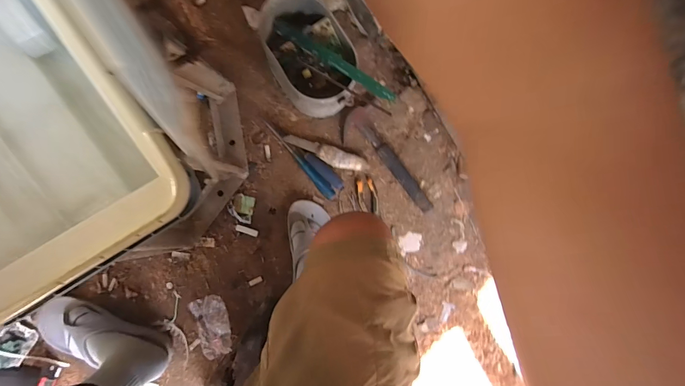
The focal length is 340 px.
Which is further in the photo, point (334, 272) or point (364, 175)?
point (364, 175)

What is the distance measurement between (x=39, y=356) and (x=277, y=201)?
60.5 cm

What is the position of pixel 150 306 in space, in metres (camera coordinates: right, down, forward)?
(-0.437, 0.258, 0.771)

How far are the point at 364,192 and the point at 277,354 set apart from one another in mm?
485

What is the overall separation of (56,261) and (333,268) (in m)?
0.25

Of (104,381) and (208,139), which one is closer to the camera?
(104,381)

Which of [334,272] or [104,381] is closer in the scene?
[334,272]

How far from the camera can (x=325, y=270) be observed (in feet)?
1.19

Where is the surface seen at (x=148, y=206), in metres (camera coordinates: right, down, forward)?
(-0.177, 0.013, 0.309)

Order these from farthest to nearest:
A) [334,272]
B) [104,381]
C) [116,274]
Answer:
[116,274], [104,381], [334,272]

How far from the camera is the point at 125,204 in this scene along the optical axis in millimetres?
307

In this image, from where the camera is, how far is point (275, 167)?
0.82 metres

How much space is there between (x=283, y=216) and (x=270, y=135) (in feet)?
0.65

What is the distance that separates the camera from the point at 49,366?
0.71 metres

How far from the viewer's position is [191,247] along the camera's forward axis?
775 mm

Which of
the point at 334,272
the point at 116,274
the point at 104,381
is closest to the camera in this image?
the point at 334,272

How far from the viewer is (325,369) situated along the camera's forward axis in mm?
358

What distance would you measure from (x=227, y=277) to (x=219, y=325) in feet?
0.36

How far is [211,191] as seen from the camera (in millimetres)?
772

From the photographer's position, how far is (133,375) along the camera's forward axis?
25.31 inches

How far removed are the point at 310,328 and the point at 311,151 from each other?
1.668 ft

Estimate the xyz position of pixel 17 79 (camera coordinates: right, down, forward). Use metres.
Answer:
(-0.379, -0.132, 0.394)

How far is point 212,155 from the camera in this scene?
770 millimetres
